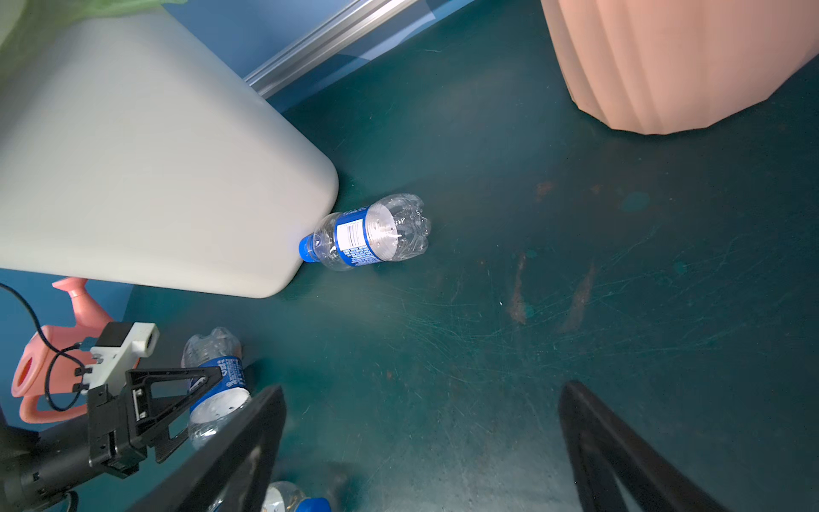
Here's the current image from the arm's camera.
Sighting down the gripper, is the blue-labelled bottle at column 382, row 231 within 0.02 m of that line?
no
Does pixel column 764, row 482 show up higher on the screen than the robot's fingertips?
No.
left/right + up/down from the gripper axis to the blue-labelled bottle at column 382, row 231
It's 25 mm to the left and 30 mm down in the gripper's frame.
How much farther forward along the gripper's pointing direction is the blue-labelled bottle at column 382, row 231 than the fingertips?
About 178 mm, forward only.
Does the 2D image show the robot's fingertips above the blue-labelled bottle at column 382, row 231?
No.
